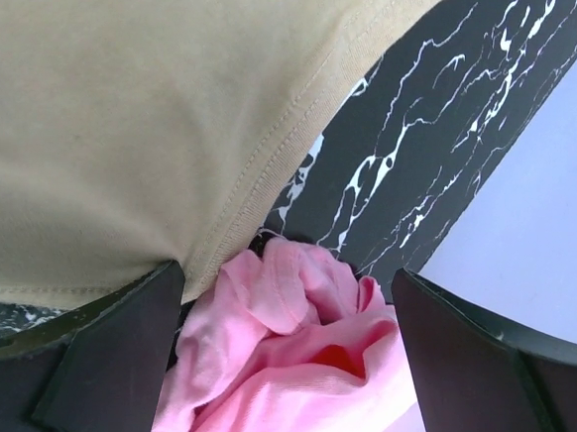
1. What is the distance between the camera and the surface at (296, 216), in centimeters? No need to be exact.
Depth: 18 centimeters.
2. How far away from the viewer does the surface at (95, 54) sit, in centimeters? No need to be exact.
Looks like 10 centimeters.
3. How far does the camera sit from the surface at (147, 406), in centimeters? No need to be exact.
It's about 11 centimeters away.
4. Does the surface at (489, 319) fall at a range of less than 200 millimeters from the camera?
yep
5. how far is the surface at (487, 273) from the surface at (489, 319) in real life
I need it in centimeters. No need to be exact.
Estimated: 27 centimeters.
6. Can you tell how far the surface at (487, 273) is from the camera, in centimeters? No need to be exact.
Approximately 33 centimeters.
